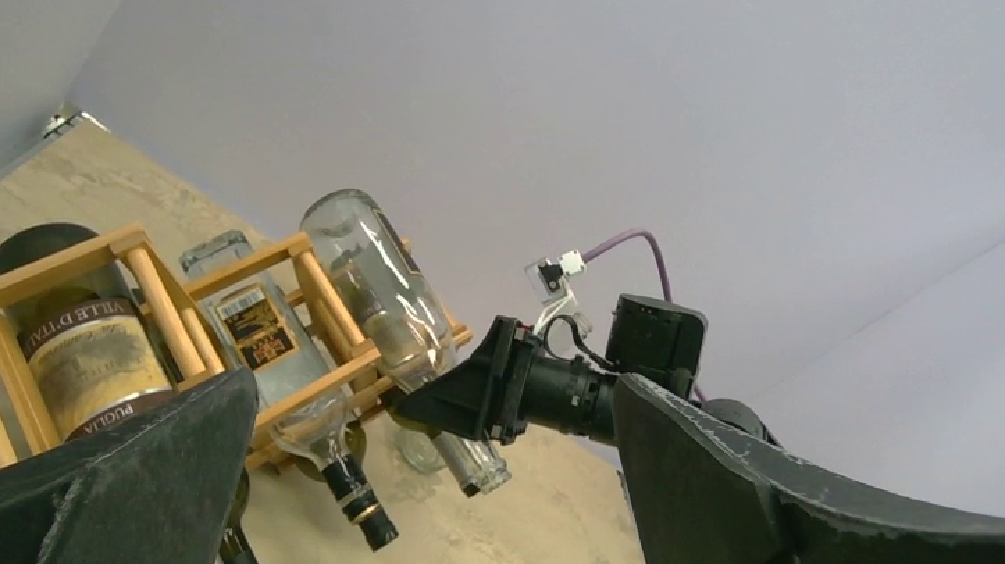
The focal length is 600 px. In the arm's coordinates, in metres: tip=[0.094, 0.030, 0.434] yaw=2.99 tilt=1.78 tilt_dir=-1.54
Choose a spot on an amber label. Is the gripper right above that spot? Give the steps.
Amber label: at (257, 329)
Spot straight below the gripper: below the picture
Error right in the picture ≈ 0.014 m
Error up in the picture ≈ 0.299 m
Picture right, in the arm's axes = (cos(yaw), sin(yaw)) = (cos(2.99), sin(2.99)) = (-0.989, 0.151)
Picture up, in the arm's axes = (-sin(yaw), cos(yaw)) = (-0.151, -0.989)
Move = error right * picture right + error up * picture up = 0.014 * (-0.989, 0.151) + 0.299 * (-0.151, -0.989) = (-0.059, -0.294) m
New position = tip + move = (0.094, 0.030) + (-0.059, -0.294) = (0.035, -0.264) m
Distance to move = sqrt((-0.059)^2 + (-0.294)^2) = 0.300 m
Lined up (within 0.02 m)? 0.300 >= 0.02, so no
